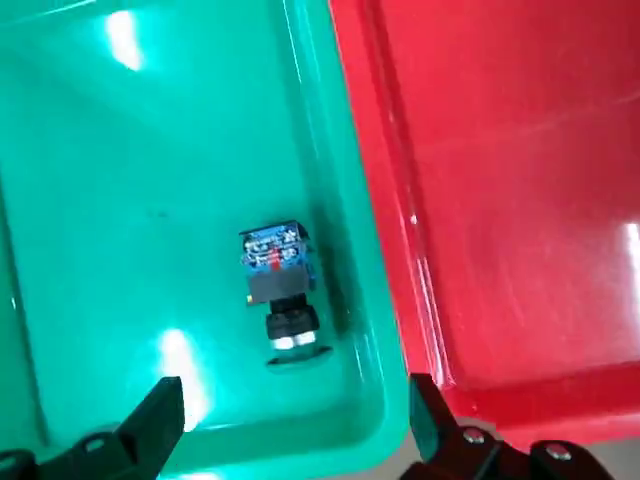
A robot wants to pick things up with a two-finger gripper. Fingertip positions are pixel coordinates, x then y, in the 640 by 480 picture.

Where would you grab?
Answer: [[236, 290], [335, 276]]

